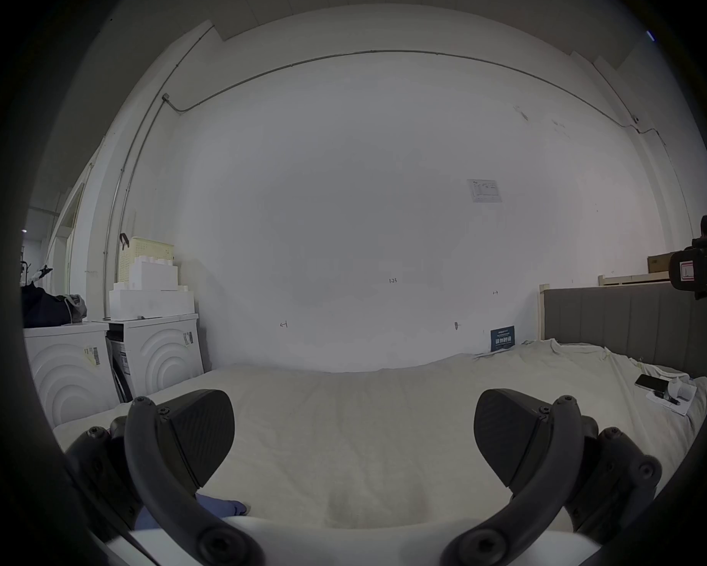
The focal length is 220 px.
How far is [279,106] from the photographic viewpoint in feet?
4.337

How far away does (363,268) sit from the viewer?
118.5 centimetres

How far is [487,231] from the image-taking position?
1.123 m

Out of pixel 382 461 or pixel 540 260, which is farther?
pixel 540 260

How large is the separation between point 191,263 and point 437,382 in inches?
67.96

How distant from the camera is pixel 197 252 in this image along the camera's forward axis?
1.319 meters

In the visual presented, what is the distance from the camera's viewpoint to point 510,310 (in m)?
1.081

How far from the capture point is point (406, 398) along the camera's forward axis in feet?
2.280

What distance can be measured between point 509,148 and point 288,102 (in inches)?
68.76

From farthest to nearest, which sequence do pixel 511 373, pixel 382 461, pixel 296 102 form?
1. pixel 296 102
2. pixel 511 373
3. pixel 382 461

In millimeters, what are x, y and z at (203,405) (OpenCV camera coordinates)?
(-57, 46, 60)

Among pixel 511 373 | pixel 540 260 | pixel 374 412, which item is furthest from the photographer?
pixel 540 260

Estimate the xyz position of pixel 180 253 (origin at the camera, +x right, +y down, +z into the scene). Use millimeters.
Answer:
(-1360, -236, 1343)

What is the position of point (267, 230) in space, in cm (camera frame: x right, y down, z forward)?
(-53.4, -32.9, 125.9)

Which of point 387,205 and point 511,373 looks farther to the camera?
point 387,205

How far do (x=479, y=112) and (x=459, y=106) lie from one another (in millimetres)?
171

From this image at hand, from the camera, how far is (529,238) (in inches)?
42.79

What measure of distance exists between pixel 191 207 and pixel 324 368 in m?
1.585

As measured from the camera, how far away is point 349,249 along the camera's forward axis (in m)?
1.199

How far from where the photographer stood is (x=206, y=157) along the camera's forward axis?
4.492 feet

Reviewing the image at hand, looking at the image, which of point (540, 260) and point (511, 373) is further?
point (540, 260)

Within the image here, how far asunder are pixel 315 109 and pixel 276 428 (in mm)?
1890

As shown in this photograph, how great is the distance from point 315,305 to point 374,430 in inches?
31.03
